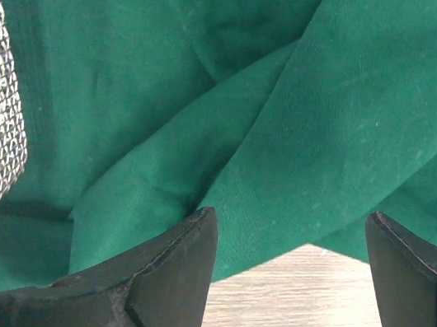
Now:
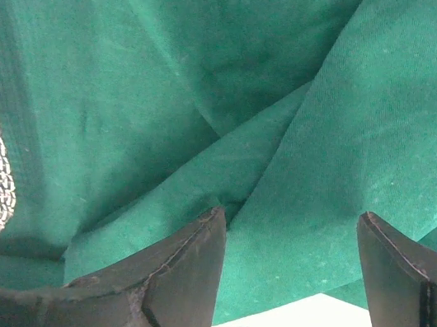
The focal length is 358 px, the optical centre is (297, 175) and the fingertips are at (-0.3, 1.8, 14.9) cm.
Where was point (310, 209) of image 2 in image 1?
[303, 146]
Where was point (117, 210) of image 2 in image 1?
[120, 159]
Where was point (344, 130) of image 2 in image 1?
[332, 75]
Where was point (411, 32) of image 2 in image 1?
out of view
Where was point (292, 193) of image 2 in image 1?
[286, 130]
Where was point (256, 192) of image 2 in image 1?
[255, 127]
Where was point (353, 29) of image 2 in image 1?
out of view
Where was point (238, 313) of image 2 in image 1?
[237, 265]
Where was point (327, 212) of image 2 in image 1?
[319, 150]
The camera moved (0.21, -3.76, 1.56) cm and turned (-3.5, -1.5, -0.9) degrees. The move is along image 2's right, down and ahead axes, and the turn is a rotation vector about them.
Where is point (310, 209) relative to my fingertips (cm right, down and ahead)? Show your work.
Same point in image 1: (303, 146)
Lens distortion: small
Without the rotation = (303, 146) rotated by (3.5, 1.5, 0.9) degrees = (313, 124)
Parallax in y = 124 − 209 = -85 px
Pixels from centre = 124 − 175 = -51 px
Depth = (focal length × move down − pixels from centre × move ahead) / parallax = (358 × (-3.76) − (-51) × 1.56) / (-85) = (-1346.08 − (-79.56)) / (-85) = -1266.52 / (-85) = 14.9 cm
Right of the camera = (x − centre x) × depth / focal length = (310 − 297) × 14.9 / 358 = 0.5 cm
Down from the camera = (y − centre y) × depth / focal length = (209 − 175) × 14.9 / 358 = 1.4 cm
From the fingertips = (right, down, depth) − fingertips = (0.5, 1.4, 14.9) − (-0.3, 1.8, 14.9) = (0.8, -0.4, 0.0) cm
Between the fingers? yes
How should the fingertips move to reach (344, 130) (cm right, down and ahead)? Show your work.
Same point in image 1: (332, 75)
Lens distortion: small
Without the rotation = (332, 75) rotated by (3.5, 1.5, 0.9) degrees = (344, 51)
Parallax in y = 51 − 130 = -79 px
Pixels from centre = 51 − 175 = -124 px
Depth = (focal length × move down − pixels from centre × move ahead) / parallax = (358 × (-3.76) − (-124) × 1.56) / (-79) = (-1346.08 − (-193.44)) / (-79) = -1152.64 / (-79) = 14.6 cm
Right of the camera = (x − centre x) × depth / focal length = (344 − 297) × 14.6 / 358 = 1.9 cm
Down from the camera = (y − centre y) × depth / focal length = (130 − 175) × 14.6 / 358 = -1.8 cm
From the fingertips = (right, down, depth) − fingertips = (1.9, -1.8, 14.6) − (-0.3, 1.8, 14.9) = (2.2, -3.6, -0.3) cm
Between the fingers? no
